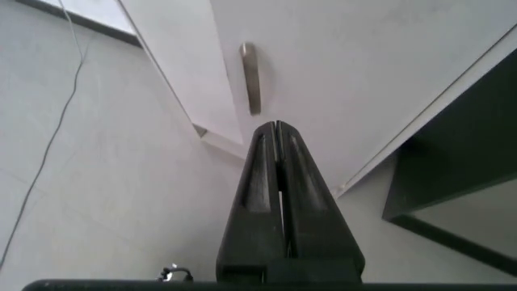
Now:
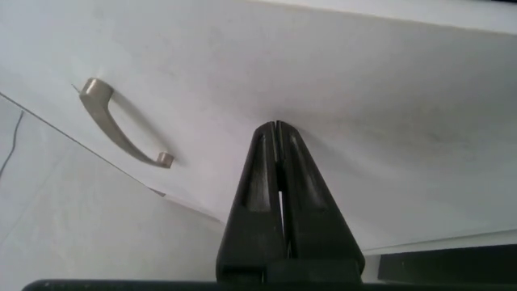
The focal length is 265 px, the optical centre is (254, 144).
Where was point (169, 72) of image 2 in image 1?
out of view
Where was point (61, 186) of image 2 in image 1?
[116, 122]
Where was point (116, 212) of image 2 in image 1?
[162, 145]
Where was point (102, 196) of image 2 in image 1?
[150, 132]
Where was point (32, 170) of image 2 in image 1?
[92, 107]
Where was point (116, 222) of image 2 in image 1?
[162, 154]
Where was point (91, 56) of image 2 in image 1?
out of view
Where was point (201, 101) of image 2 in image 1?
out of view
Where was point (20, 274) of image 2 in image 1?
[84, 186]
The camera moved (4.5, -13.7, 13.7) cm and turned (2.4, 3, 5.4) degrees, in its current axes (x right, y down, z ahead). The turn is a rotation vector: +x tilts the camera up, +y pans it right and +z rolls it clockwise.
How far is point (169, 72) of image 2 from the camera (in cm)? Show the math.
Match in image 1: out of view, so can't triangulate
Depth by eye ≈ 16.5 cm
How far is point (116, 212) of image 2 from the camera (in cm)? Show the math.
Match in image 1: (162, 145)
Lens distortion: small
With the camera's turn undone = (162, 145) rotated by (-2.4, -3, -5.4) degrees = (147, 166)
Disparity in y = 166 - 212 = -46 px
Pixels from centre = 166 - 144 = 22 px
Depth = (focal length * move down - pixels from centre * move ahead) / disparity = (265 * (-13.7) - 22 * 13.7) / (-46) = (-3630.5 - 301.4) / (-46) = -3931.9 / (-46) = 85.5 cm
